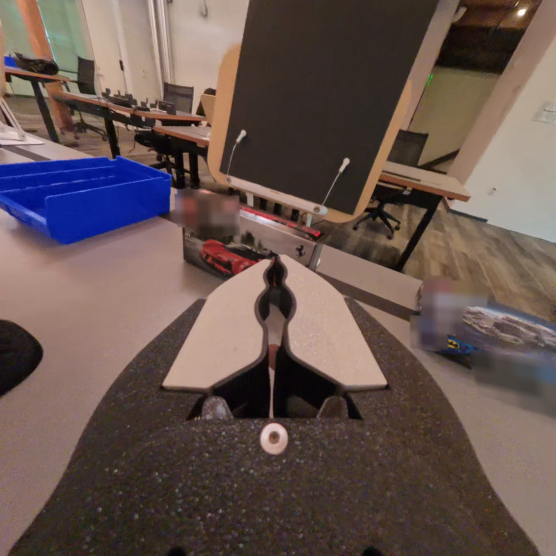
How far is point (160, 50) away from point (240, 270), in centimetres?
640.6 cm
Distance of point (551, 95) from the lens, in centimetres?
287.3 cm
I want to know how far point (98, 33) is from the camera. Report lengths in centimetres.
434.1 cm
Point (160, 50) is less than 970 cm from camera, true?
yes
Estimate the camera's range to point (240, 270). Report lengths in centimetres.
43.1 cm
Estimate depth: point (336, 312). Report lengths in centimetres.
8.8 cm
